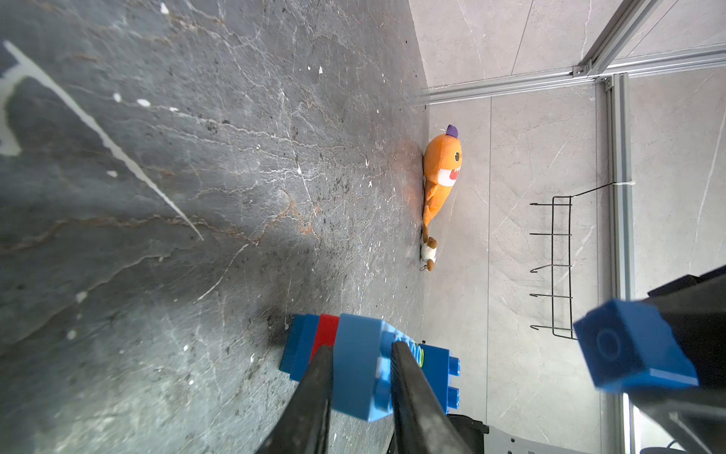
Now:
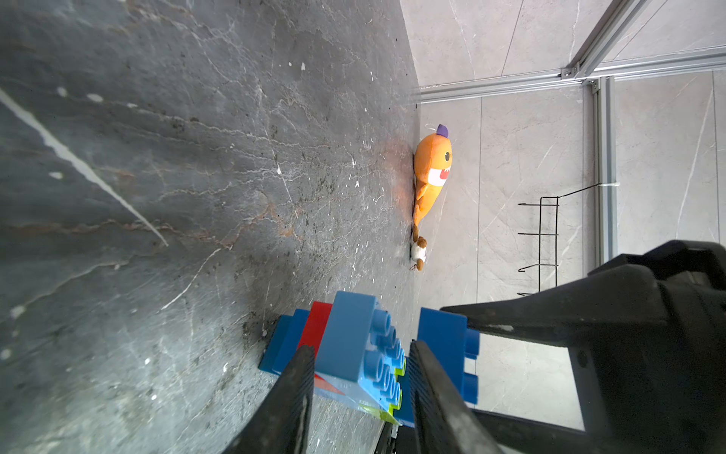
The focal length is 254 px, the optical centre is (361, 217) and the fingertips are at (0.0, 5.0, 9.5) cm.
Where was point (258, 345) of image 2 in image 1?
[281, 338]
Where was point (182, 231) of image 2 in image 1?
[216, 227]
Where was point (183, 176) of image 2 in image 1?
[216, 175]
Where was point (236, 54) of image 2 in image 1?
[262, 60]
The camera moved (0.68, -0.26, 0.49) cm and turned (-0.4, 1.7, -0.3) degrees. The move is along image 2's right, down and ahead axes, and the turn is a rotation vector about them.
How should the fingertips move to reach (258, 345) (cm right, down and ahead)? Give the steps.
Same point in image 1: (281, 338)
Lens distortion: small
Without the rotation = (281, 338) rotated by (0.4, -1.7, 0.3) degrees = (272, 337)
Shift in x = 272 - 258 = 14 px
Pixels from centre = 272 - 361 = -89 px
Depth = (focal length · move right - pixels from centre · move ahead) / shift = (254 · 0.68 - (-89) · 0.49) / 14 = (172.72 - (-43.61)) / 14 = 216.33 / 14 = 15.5 cm
Right of the camera ≈ -6.3 cm
Down from the camera ≈ 7.3 cm
From the fingertips = (right, down, depth) - fingertips = (-6.3, 7.3, 15.5) - (0.0, 5.0, 9.5) = (-6.3, 2.3, 6.0) cm
If I closed now, would that point be between the fingertips? no
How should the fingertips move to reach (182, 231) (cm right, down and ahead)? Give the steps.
Same point in image 1: (216, 227)
Lens distortion: small
Without the rotation = (216, 227) rotated by (0.4, -1.7, 0.3) degrees = (206, 225)
Shift in x = 206 - 182 = 24 px
Pixels from centre = 206 - 361 = -155 px
Depth = (focal length · move right - pixels from centre · move ahead) / shift = (254 · 0.68 - (-155) · 0.49) / 24 = (172.72 - (-75.95)) / 24 = 248.67 / 24 = 10.4 cm
Right of the camera = (x - centre x) · depth / focal length = (182 - 361) · 10.4 / 254 = -7.3 cm
Down from the camera = (y - centre y) · depth / focal length = (231 - 217) · 10.4 / 254 = 0.6 cm
From the fingertips = (right, down, depth) - fingertips = (-7.3, 0.6, 10.4) - (0.0, 5.0, 9.5) = (-7.3, -4.4, 0.9) cm
If I closed now, would that point be between the fingertips? no
